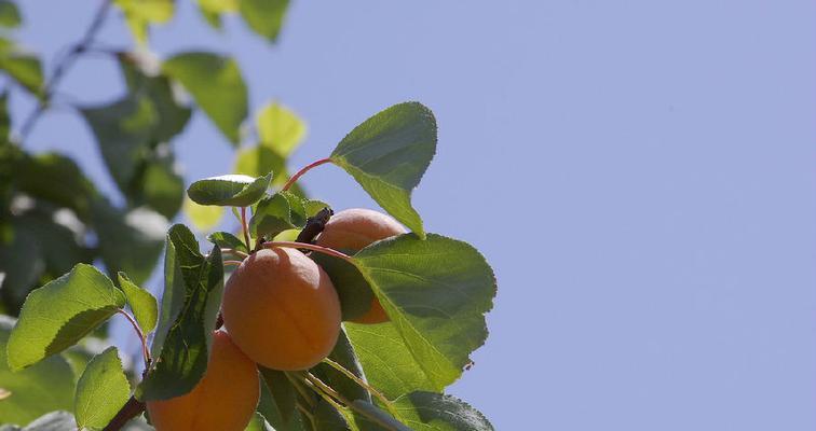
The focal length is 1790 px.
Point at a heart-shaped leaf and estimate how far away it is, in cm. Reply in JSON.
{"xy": [391, 157], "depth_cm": 68.3}
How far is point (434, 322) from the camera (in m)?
0.69
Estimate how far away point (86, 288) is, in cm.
69.7
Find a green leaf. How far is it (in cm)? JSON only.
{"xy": [184, 317], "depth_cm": 64.6}
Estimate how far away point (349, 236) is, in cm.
70.4
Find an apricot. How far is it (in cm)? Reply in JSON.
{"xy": [282, 309], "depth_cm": 64.9}
